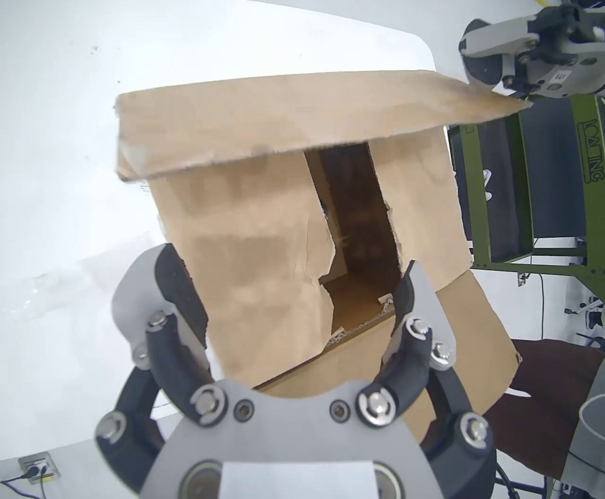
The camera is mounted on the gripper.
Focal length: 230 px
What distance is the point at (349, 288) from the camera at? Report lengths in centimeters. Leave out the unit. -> 33
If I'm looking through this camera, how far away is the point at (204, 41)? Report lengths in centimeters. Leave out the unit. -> 31
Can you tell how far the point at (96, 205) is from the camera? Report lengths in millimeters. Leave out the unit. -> 270
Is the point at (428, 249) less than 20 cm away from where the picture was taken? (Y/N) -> N
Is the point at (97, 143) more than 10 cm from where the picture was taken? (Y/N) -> Y
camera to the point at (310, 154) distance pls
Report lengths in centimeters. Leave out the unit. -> 36
